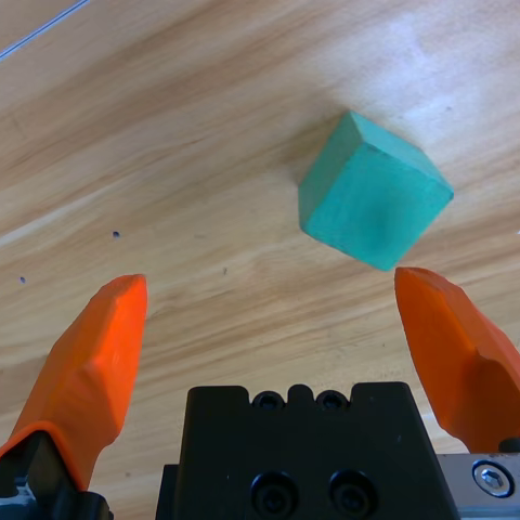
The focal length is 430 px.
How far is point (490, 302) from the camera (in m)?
0.222
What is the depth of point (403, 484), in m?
0.062
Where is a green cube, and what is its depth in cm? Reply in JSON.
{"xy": [373, 192], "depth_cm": 14.9}
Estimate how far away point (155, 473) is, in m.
0.337
